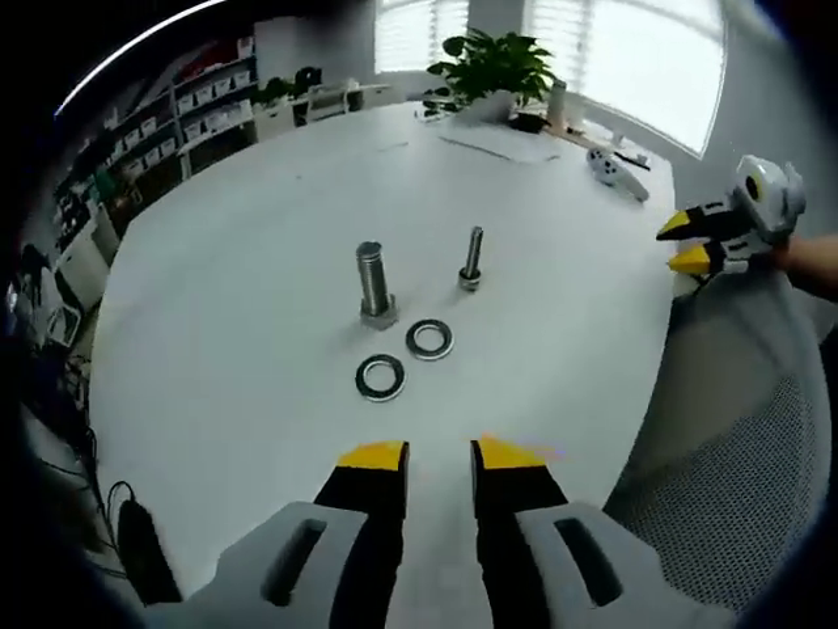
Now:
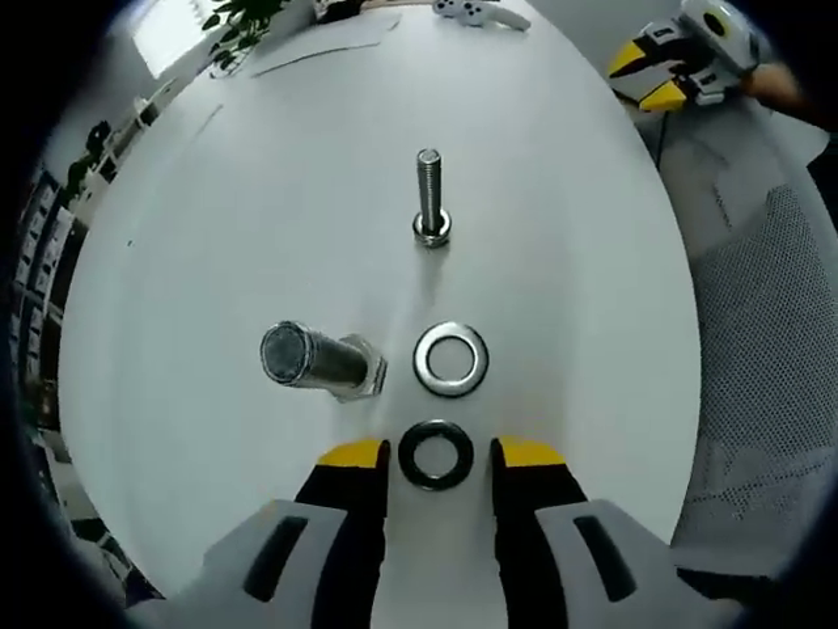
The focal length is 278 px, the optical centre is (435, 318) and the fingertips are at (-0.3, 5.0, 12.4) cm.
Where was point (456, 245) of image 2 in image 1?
[478, 296]
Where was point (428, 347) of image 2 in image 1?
[423, 326]
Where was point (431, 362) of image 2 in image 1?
[420, 334]
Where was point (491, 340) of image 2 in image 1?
[462, 345]
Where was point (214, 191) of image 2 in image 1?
[371, 192]
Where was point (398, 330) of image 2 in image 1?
[416, 311]
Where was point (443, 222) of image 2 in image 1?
[478, 275]
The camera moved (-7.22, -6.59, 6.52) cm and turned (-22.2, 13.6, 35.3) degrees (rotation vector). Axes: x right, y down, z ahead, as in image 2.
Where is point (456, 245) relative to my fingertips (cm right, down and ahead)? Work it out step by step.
Match in image 1: (478, 296)
Lens distortion: small
Without the rotation = (478, 296) rotated by (22.2, -13.6, -35.3) degrees = (357, 182)
Parallax in x = 357 − 456 = -99 px
Pixels from centre = 357 − 435 = -78 px
Depth = (focal length × move right − pixels from centre × move ahead) / parallax = (278 × (-7.22) − (-78) × 6.52) / (-99) = (-2007.16 − (-508.56)) / (-99) = -1498.6 / (-99) = 15.1 cm
Right of the camera = (x − centre x) × depth / focal length = (456 − 435) × 15.1 / 278 = 1.1 cm
Down from the camera = (y − centre y) × depth / focal length = (245 − 318) × 15.1 / 278 = -4.0 cm
Offset = (right, down, depth) − fingertips = (1.1, -4.0, 15.1) − (-0.3, 5.0, 12.4) = (1.4, -9.0, 2.7) cm
Between the fingers? no
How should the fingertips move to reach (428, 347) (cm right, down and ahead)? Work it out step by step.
Match in image 1: (423, 326)
Lens distortion: small
Without the rotation = (423, 326) rotated by (22.2, -13.6, -35.3) degrees = (329, 247)
Parallax in y = 247 − 347 = -100 px
Pixels from centre = 247 − 318 = -71 px
Depth = (focal length × move down − pixels from centre × move ahead) / parallax = (278 × (-6.59) − (-71) × 6.52) / (-100) = (-1832.02 − (-462.92)) / (-100) = -1369.1 / (-100) = 13.7 cm
Right of the camera = (x − centre x) × depth / focal length = (428 − 435) × 13.7 / 278 = -0.3 cm
Down from the camera = (y − centre y) × depth / focal length = (347 − 318) × 13.7 / 278 = 1.4 cm
Offset = (right, down, depth) − fingertips = (-0.3, 1.4, 13.7) − (-0.3, 5.0, 12.4) = (0.0, -3.6, 1.3) cm
Between the fingers? no
